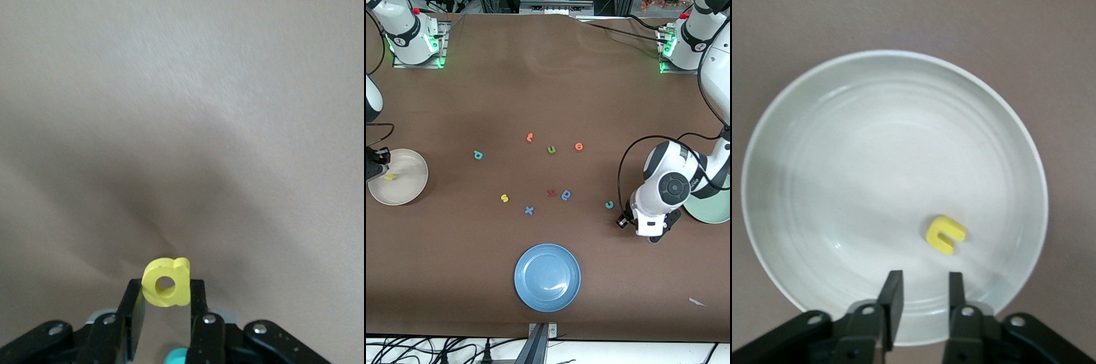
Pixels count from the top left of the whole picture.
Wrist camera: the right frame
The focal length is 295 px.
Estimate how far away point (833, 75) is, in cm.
17.7
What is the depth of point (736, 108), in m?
0.204
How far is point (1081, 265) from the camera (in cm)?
21.5
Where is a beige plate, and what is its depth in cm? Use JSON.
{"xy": [793, 152], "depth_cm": 19.8}
